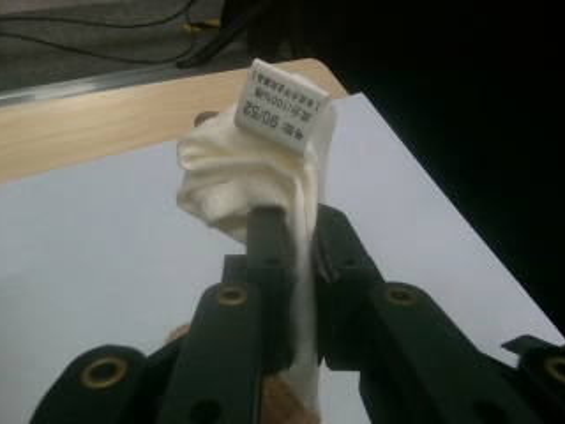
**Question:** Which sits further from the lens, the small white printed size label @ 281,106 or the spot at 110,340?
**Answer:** spot at 110,340

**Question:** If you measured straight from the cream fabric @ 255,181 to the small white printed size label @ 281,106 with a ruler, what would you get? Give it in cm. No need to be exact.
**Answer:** 2

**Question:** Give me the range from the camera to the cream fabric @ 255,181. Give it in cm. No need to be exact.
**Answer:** 11

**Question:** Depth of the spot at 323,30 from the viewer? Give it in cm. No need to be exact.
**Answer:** 131

